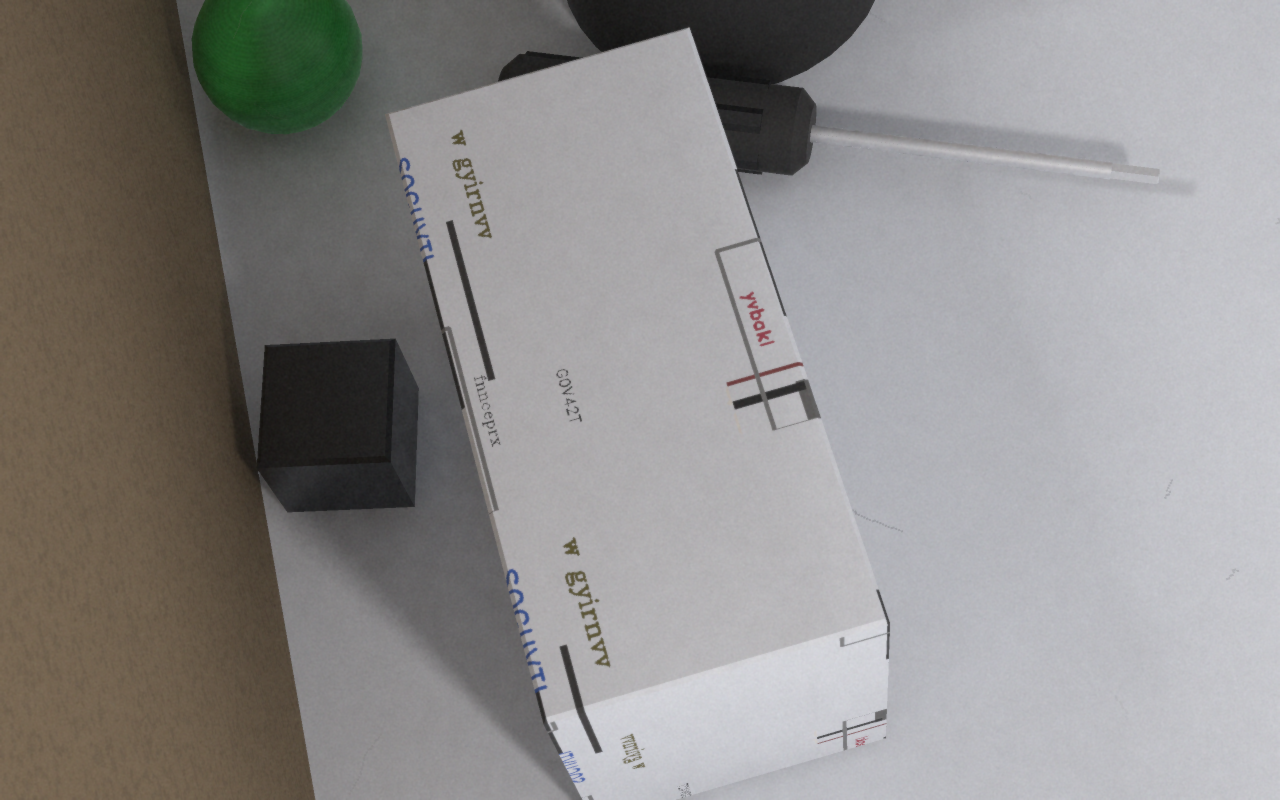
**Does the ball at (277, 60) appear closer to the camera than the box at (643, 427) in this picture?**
No

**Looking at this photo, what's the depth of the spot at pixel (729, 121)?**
46.0 cm

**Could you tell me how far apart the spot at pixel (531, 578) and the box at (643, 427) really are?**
3.3 cm

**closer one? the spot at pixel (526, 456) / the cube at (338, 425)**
The spot at pixel (526, 456)

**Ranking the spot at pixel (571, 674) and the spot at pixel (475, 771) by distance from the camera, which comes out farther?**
The spot at pixel (475, 771)

